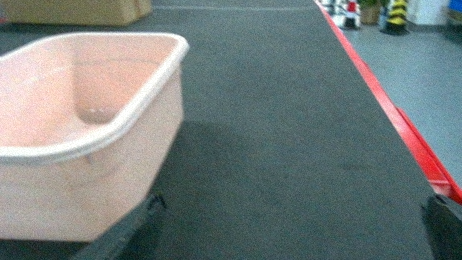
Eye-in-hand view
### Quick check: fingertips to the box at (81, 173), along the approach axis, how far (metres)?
approximately 0.137 m

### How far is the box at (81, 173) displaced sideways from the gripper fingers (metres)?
left by 0.164 m

